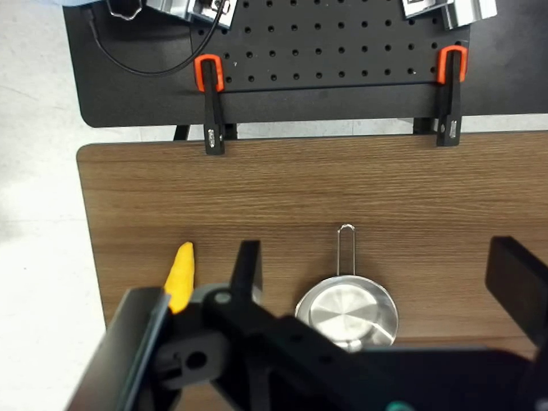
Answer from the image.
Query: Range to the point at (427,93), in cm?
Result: 46.0 centimetres or so.
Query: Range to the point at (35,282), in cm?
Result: I'd say 140.7 centimetres.
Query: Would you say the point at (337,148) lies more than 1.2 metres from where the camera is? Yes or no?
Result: no
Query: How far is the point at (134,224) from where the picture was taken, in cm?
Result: 54.7 centimetres from the camera.
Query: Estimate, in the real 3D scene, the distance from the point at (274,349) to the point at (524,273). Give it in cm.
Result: My estimate is 9.2 centimetres.
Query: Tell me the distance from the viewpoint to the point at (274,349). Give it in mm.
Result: It's about 88 millimetres away.
